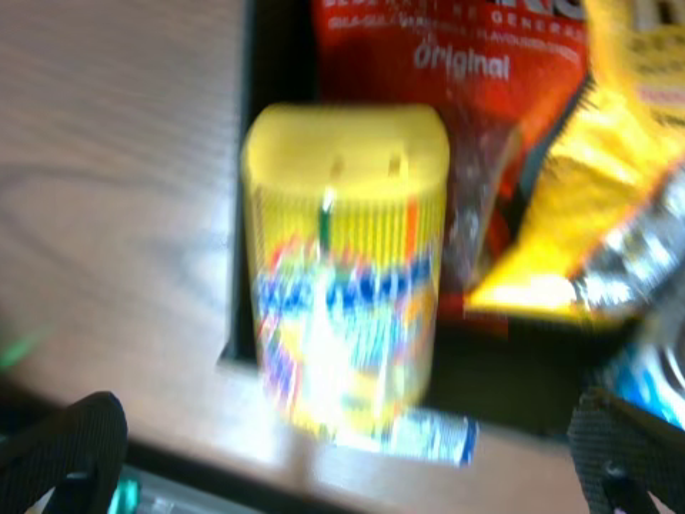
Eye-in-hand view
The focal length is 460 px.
the spot at <42, 39> depth estimate ... 207 mm
measured depth of the spot at <545, 319> ... 179 mm
point-to-point distance the spot at <460, 30>–the spot at <4, 182> ... 245 mm
the spot at <460, 30> depth ... 135 mm
camera range to the spot at <294, 186> ... 109 mm
shallower of the spot at <513, 82> and the spot at <585, 449> ... the spot at <585, 449>
the spot at <4, 182> camera distance ... 247 mm
